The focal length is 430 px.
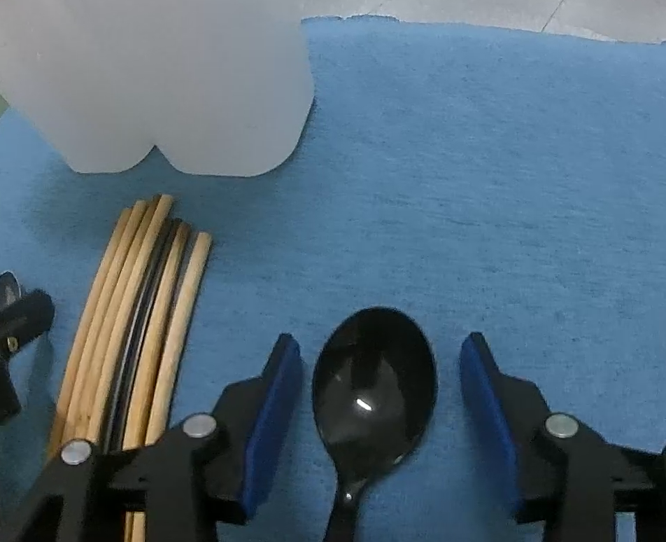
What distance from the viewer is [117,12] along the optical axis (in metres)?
0.103

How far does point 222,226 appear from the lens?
6.71 inches

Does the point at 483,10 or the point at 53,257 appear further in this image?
the point at 483,10

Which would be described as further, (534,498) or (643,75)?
(643,75)

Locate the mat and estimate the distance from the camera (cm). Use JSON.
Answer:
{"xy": [588, 203], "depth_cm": 14.3}

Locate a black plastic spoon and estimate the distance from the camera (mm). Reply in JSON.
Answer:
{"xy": [376, 392], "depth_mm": 114}

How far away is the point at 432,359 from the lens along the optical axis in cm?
12.1

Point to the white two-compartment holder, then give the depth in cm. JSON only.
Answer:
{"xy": [155, 28], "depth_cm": 10.9}

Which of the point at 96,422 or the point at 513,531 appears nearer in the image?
the point at 513,531

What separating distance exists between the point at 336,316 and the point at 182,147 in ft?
0.321

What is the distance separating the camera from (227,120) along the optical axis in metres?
0.151

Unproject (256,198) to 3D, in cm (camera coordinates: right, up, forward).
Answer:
(-3.2, 2.9, 17.4)

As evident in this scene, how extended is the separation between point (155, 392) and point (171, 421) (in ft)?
0.038

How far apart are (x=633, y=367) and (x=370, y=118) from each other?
148mm

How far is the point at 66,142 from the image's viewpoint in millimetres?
180

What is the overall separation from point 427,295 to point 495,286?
23 mm

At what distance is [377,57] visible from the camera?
20.5 cm

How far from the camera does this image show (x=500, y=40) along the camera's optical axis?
0.653ft

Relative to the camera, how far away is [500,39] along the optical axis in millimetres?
200

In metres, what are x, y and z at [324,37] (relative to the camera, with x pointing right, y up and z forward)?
(-0.008, 0.135, 0.224)

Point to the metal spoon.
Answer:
(6,287)
